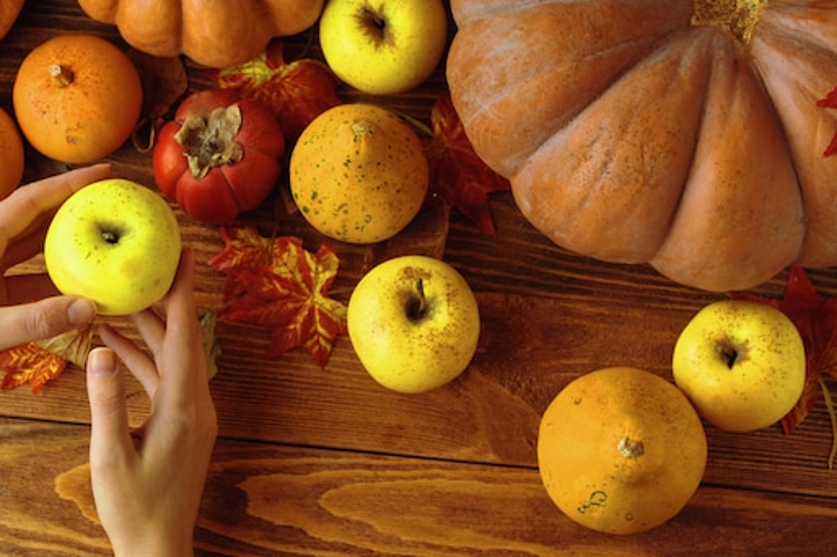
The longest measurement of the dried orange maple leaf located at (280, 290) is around 88 millimeters.
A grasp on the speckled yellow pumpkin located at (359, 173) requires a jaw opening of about 78 millimeters.
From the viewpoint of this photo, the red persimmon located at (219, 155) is 864 millimeters away.
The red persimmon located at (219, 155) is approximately 74 millimeters in width.
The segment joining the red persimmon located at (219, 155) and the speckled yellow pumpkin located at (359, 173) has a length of 84 millimeters.
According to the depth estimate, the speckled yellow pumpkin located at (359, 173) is 835 millimeters from the camera.
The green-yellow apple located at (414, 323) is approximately 75 millimeters in width.
